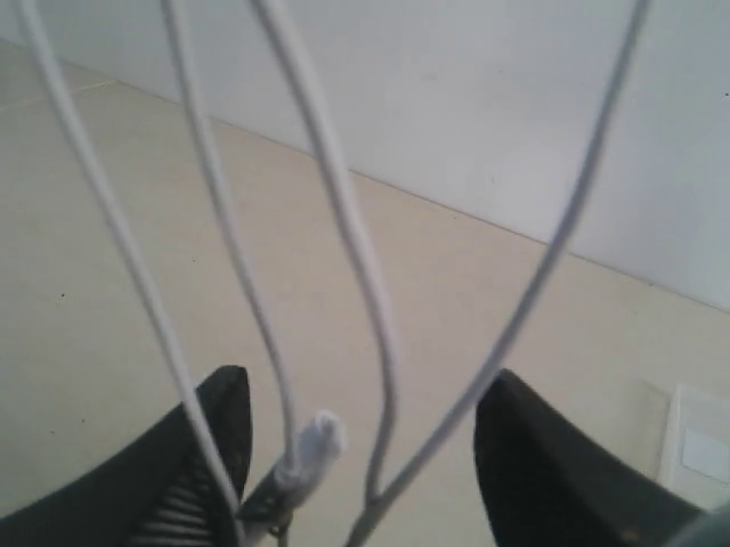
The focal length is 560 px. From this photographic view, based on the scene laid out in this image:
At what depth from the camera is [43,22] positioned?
0.89 m

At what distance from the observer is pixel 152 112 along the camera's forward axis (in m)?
0.77

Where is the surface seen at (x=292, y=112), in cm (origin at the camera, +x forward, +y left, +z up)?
(66.3, 8.3, 16.4)

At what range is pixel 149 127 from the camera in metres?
0.72

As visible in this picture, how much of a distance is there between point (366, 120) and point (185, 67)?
0.29 m

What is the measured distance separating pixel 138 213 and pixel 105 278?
0.10 meters

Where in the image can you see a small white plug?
(321,438)

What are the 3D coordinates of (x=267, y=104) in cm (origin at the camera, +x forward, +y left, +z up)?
(68.5, 11.7, 17.9)

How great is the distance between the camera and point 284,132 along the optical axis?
27.17 inches

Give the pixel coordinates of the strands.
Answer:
(365,286)

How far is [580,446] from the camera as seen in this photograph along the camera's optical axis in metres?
0.09

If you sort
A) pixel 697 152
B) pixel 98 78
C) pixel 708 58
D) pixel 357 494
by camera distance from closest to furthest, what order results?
pixel 357 494
pixel 708 58
pixel 697 152
pixel 98 78

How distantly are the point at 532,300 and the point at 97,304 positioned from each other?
13.45 inches

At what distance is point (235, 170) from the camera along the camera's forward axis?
2.088 feet

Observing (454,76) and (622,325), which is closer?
(622,325)

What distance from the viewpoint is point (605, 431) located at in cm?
35.6

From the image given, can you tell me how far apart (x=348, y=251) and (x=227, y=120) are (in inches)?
13.26

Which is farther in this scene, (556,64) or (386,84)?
(386,84)

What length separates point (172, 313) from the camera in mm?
431
